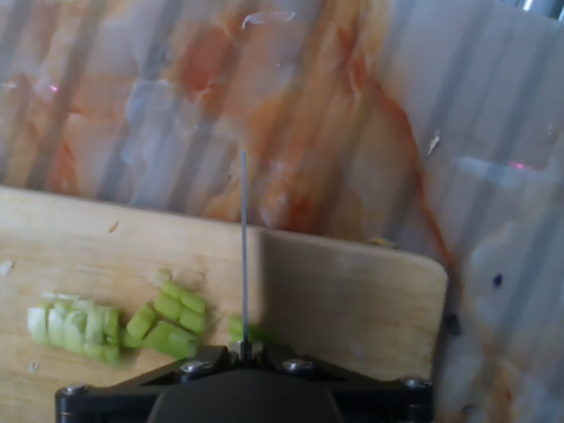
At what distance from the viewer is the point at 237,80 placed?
0.969 feet

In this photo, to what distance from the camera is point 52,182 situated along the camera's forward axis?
29.7 cm

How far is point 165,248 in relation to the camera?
0.930ft

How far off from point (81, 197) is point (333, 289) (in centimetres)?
15.1

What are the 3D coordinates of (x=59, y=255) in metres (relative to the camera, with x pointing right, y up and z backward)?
(-0.120, -0.024, -0.281)

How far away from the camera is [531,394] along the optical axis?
0.312m

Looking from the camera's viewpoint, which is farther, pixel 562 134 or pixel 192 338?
pixel 562 134

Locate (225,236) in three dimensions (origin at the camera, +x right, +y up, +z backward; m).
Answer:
(-0.031, -0.014, -0.285)

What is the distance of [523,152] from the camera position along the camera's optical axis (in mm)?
302

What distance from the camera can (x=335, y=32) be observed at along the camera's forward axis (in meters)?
0.295

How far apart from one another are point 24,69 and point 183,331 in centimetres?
17.1

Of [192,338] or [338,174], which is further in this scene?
[338,174]

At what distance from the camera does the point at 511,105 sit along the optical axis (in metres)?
0.300

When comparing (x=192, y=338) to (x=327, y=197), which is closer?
(x=192, y=338)

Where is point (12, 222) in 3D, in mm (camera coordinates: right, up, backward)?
(-144, -6, -279)

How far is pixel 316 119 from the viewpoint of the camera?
0.298 metres

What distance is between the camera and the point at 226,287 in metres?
0.286

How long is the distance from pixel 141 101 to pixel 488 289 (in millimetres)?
222

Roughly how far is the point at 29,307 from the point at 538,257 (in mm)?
281

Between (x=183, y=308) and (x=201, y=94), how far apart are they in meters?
0.118

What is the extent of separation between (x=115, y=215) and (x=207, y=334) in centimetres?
8.1
